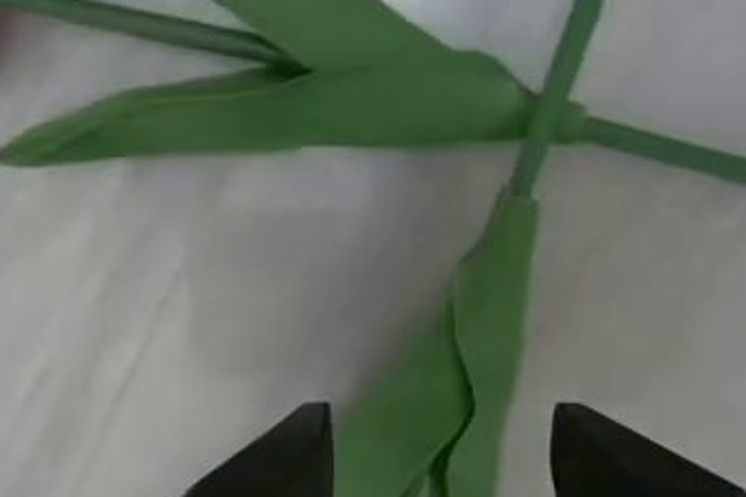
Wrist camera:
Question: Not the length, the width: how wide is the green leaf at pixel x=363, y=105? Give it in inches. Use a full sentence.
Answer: A gripper closing on the green leaf at pixel x=363, y=105 needs an opening of about 0.5 inches.

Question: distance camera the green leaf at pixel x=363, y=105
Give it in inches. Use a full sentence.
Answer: The green leaf at pixel x=363, y=105 is at a depth of 4.9 inches.

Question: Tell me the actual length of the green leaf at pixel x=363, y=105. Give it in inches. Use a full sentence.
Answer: The length of the green leaf at pixel x=363, y=105 is about 3.6 inches.

